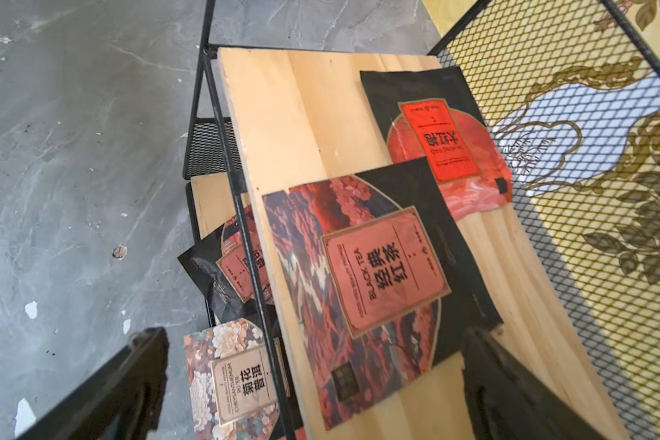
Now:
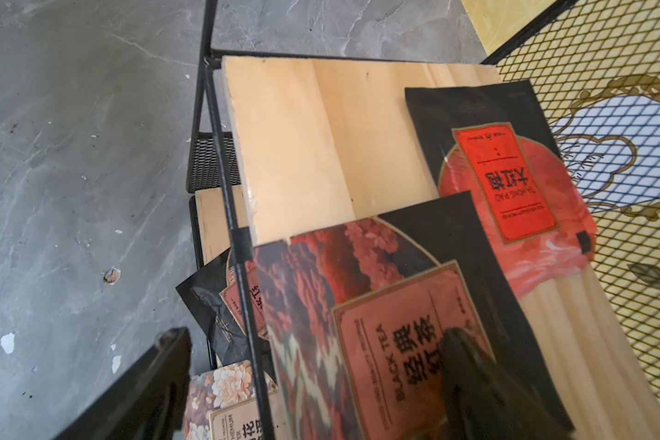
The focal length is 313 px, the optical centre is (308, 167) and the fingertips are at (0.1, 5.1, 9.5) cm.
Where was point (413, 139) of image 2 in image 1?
[368, 111]
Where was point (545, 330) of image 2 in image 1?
[475, 250]
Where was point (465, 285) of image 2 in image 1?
[421, 223]
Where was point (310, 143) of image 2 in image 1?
[287, 111]
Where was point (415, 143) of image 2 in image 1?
[370, 114]
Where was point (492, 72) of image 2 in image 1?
[433, 61]
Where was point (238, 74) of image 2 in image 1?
[231, 61]
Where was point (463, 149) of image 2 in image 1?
[406, 117]
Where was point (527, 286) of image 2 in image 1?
[456, 215]
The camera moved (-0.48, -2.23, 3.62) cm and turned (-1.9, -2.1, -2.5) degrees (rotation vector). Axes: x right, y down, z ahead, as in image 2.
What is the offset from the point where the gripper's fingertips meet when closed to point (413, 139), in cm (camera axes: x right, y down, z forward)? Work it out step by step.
Match in image 1: (368, 111)
Lens distortion: small
Corrected for the turn = (368, 111) rotated by (1.9, 2.1, 2.5) degrees = (383, 103)
Parallax in y = 103 − 139 = -36 px
Pixels from centre = 103 − 167 = -64 px
Depth = (focal length × move down − pixels from centre × move ahead) / parallax = (313 × (-2.23) − (-64) × 3.62) / (-36) = (-697.99 − (-231.68)) / (-36) = -466.31 / (-36) = 13.0 cm
Right of the camera = (x − centre x) × depth / focal length = (413 − 308) × 13.0 / 313 = 4.4 cm
Down from the camera = (y − centre y) × depth / focal length = (139 − 167) × 13.0 / 313 = -1.2 cm
From the fingertips = (right, down, depth) − fingertips = (4.4, -1.2, 13.0) − (0.1, 5.1, 9.5) = (4.3, -6.3, 3.5) cm
Between the fingers? no
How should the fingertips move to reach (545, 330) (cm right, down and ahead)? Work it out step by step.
Match in image 1: (475, 250)
Lens distortion: small
Corrected for the turn = (475, 250) rotated by (1.9, 2.1, 2.5) degrees = (485, 248)
Parallax in y = 248 − 330 = -82 px
Pixels from centre = 248 − 167 = 81 px
Depth = (focal length × move down − pixels from centre × move ahead) / parallax = (313 × (-2.23) − 81 × 3.62) / (-82) = (-697.99 − 293.22) / (-82) = -991.21 / (-82) = 12.1 cm
Right of the camera ≈ 9.2 cm
Down from the camera ≈ 5.9 cm
From the fingertips = (right, down, depth) − fingertips = (9.2, 5.9, 12.1) − (0.1, 5.1, 9.5) = (9.1, 0.8, 2.6) cm
Between the fingers? no
